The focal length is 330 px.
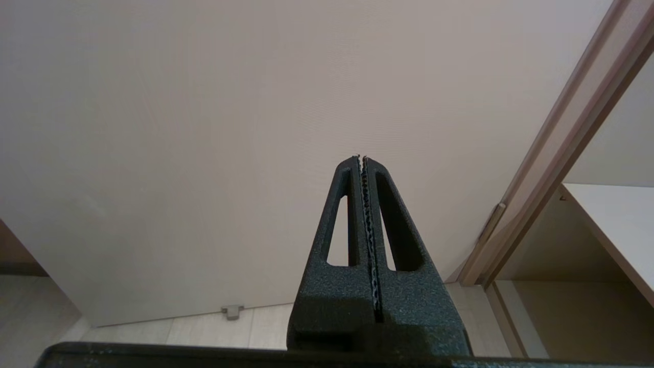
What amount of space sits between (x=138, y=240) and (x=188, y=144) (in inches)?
9.85

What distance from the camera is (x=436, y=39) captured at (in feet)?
1.404

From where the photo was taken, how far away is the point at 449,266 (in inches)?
31.25

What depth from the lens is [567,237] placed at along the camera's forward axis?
0.731 meters

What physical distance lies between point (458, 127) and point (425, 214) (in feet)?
0.657

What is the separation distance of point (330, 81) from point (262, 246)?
1.190 ft

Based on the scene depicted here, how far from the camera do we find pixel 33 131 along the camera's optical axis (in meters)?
0.460

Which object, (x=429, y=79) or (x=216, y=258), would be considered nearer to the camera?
(x=429, y=79)

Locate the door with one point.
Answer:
(179,128)

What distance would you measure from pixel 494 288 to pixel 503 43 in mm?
642

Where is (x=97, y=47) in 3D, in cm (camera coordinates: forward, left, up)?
(39.6, 27.2, 16.1)

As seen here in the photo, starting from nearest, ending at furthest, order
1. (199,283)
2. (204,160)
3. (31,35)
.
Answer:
(31,35) → (204,160) → (199,283)

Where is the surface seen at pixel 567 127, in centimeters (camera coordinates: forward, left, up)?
(53.4, -39.5, 9.0)

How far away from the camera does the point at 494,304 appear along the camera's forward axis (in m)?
0.815

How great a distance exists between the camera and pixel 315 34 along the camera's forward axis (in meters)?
0.410

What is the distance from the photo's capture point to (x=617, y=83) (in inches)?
18.77

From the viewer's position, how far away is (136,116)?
1.498ft

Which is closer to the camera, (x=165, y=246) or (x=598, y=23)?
(x=598, y=23)
